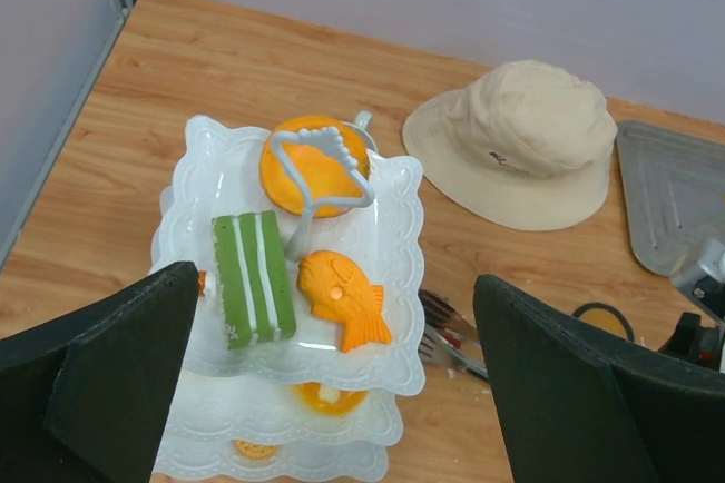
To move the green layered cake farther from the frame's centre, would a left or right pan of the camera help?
right
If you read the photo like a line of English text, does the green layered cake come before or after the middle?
before
